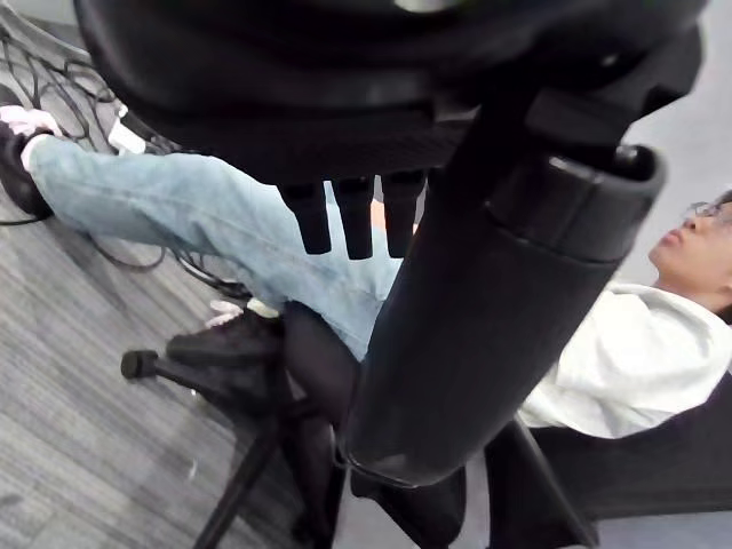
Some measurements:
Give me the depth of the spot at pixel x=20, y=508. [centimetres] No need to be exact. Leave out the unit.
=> 50
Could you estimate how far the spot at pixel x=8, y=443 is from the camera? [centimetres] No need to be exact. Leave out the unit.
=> 51
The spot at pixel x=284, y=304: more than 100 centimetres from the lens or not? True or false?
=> false
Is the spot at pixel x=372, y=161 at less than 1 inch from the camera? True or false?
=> false
